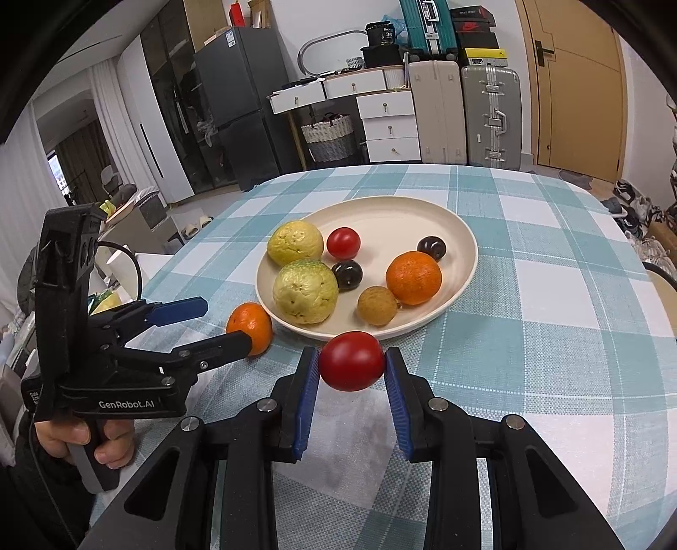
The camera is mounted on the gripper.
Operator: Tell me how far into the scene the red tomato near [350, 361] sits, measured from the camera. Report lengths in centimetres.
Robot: 11.4
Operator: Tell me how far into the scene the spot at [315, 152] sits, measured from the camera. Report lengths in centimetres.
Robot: 186.5
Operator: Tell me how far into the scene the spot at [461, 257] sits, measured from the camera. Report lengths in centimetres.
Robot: 22.9
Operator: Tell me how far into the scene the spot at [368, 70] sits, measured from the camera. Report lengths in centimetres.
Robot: 125.7
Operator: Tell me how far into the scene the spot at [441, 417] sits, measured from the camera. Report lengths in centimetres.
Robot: 7.0
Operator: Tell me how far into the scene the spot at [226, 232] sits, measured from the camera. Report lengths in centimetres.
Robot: 42.6
